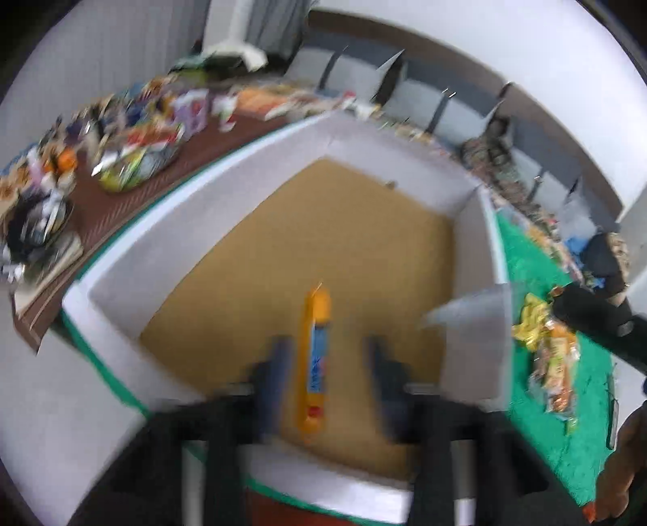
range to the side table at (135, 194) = 0.384 metres
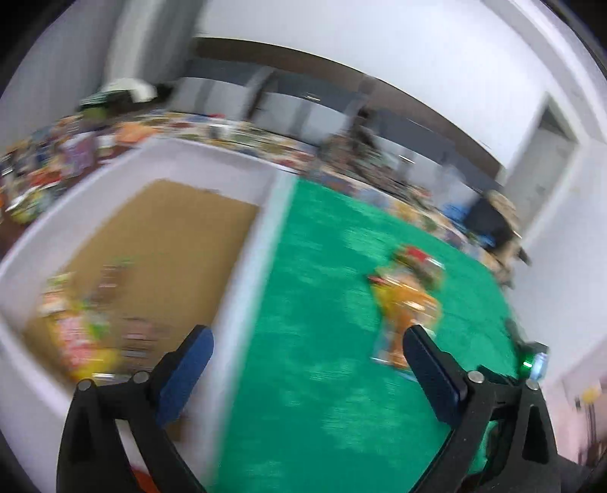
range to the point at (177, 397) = 0.068 metres
